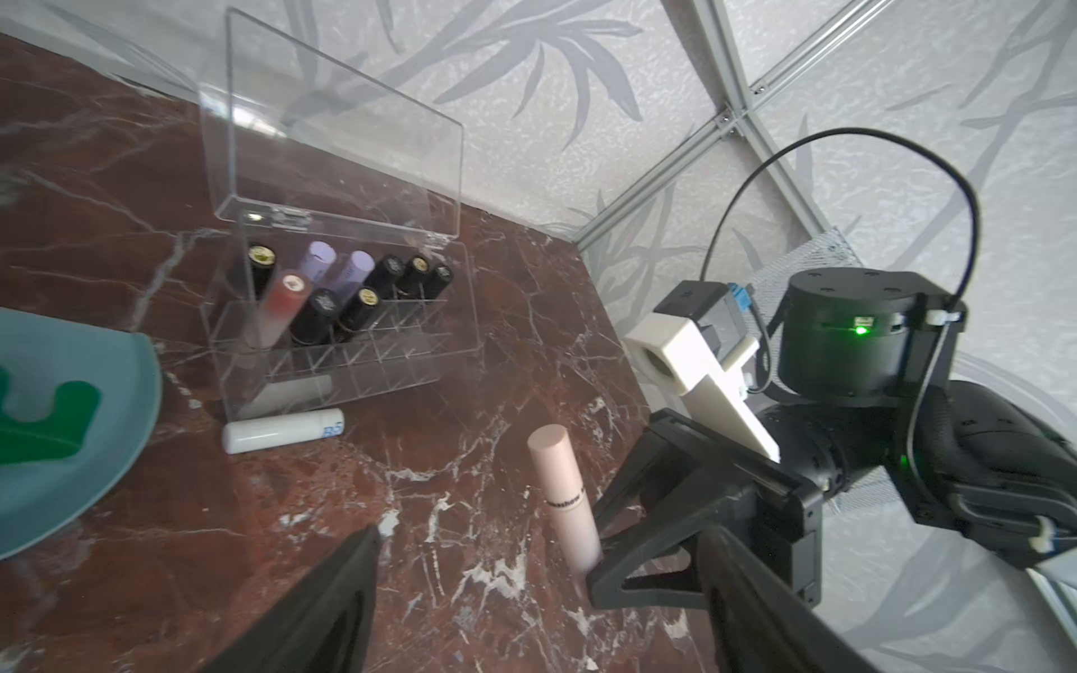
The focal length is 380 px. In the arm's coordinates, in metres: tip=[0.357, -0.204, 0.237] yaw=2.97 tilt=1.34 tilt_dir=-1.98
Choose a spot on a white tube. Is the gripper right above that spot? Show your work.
White tube: at (282, 429)
Spot straight below the gripper: (254, 646)
Offset right in the image ≈ -0.038 m (measured parallel to the ground, though from here the point appears right of the landing spot)
Offset up in the image ≈ 0.104 m
Image right, in the arm's axes = (cos(yaw), sin(yaw)) = (cos(2.97), sin(2.97)) = (-0.985, 0.171)
Image up, in the arm's axes = (-sin(yaw), cos(yaw)) = (-0.171, -0.985)
Move = offset right × image right + offset up × image up = -0.038 × (-0.985, 0.171) + 0.104 × (-0.171, -0.985) = (0.020, -0.109) m
New position = tip + move = (0.357, -0.204) + (0.020, -0.109) = (0.377, -0.313) m
Distance to move = √(0.020² + (-0.109)²) = 0.111 m
Lined up (within 0.02 m)? 0.111 ≥ 0.02, so no
